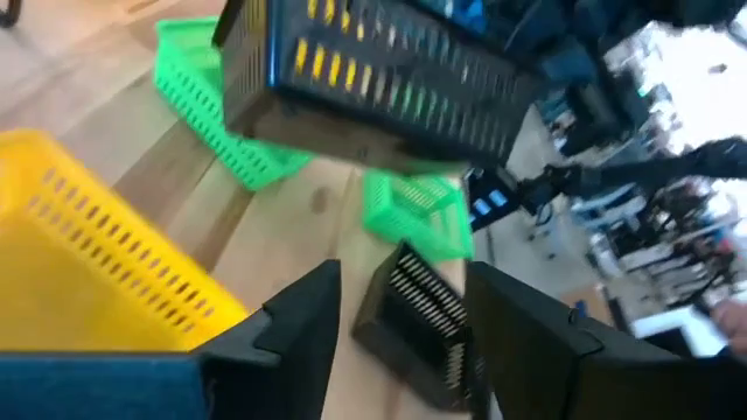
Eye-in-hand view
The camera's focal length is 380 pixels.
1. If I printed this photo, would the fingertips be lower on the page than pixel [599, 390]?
No.
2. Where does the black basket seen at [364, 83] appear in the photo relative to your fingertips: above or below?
The black basket seen at [364, 83] appears above the fingertips in the photo.
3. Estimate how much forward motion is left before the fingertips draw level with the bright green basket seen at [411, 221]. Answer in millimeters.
Approximately 302 mm.
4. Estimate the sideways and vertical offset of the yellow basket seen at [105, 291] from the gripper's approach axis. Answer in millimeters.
The gripper should go 176 mm to the left and 67 mm down.
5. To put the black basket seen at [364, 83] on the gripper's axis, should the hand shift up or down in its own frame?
In gripper coordinates, pointing straight at the black basket seen at [364, 83] requires the gripper to move up.
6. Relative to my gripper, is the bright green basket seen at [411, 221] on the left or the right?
Right, that's it.
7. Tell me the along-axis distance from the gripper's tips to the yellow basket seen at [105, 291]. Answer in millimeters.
Estimated 102 mm.
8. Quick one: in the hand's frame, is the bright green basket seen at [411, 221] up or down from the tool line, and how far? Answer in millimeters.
Move the gripper 98 mm down.
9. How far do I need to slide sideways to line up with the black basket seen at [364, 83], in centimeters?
About 1.5 cm to the left, I think.
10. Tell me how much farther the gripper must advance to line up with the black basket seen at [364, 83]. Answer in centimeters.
7.2 cm along the approach axis.
